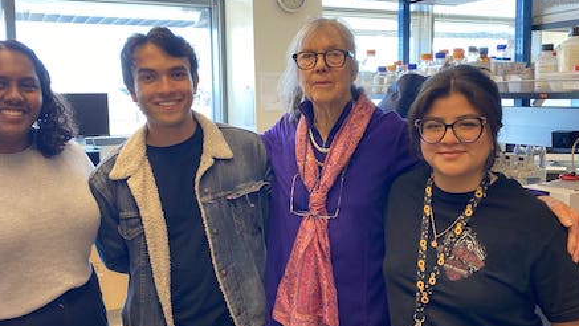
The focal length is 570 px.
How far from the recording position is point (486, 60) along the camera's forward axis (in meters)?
2.16

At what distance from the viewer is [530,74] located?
2.09 m

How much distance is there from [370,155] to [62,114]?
0.86 m

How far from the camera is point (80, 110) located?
4.00 metres

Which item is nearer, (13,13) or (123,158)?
(123,158)

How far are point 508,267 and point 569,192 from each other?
0.81 m

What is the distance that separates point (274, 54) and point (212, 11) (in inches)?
32.6

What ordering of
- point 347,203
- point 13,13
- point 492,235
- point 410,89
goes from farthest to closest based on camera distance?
point 13,13, point 410,89, point 347,203, point 492,235

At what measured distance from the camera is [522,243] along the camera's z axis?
1084mm

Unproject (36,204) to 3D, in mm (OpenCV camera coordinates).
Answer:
(-616, 102, 1420)

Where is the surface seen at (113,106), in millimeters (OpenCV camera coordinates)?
(-1428, -458, 4694)

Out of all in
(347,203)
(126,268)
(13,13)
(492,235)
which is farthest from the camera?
(13,13)

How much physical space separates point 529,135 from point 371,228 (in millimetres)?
1399

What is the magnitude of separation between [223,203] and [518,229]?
2.46 feet

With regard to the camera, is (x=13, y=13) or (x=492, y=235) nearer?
(x=492, y=235)

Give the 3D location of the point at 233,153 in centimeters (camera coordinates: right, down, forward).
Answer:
(-15, -3, 159)

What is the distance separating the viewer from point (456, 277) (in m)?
1.14

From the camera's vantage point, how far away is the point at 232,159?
1565 mm

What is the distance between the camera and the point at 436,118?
1157mm

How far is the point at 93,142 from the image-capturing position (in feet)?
13.8

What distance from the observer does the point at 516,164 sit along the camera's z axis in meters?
2.34

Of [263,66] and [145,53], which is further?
[263,66]

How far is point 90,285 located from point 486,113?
110cm
